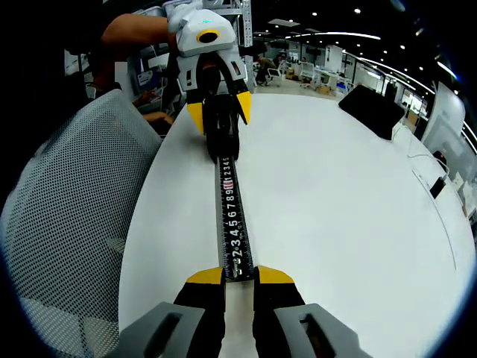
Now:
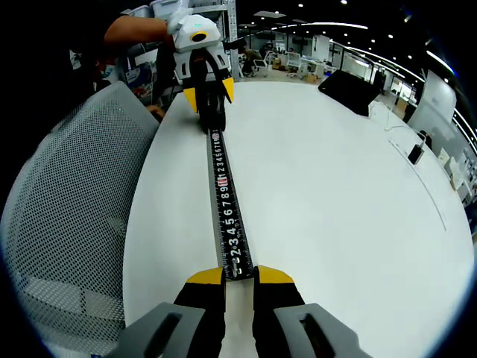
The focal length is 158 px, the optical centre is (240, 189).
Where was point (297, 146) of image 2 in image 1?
[321, 184]
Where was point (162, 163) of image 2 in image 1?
[160, 196]
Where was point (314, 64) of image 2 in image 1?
[328, 75]
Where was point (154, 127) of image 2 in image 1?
[156, 144]
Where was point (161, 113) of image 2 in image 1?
[169, 121]
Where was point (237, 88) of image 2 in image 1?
[253, 103]
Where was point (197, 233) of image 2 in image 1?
hidden
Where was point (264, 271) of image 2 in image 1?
on the gripper
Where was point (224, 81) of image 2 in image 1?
[239, 96]
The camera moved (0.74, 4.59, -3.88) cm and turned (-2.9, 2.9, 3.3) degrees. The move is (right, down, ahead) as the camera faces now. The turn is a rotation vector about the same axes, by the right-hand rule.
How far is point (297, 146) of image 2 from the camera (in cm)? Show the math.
Match in image 1: (321, 184)
Lens distortion: too large to triangulate
Estimated depth ≈ 23.2 cm
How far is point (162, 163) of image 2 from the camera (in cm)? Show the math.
Match in image 1: (160, 196)
Lens distortion: too large to triangulate
Estimated depth ≈ 21.8 cm
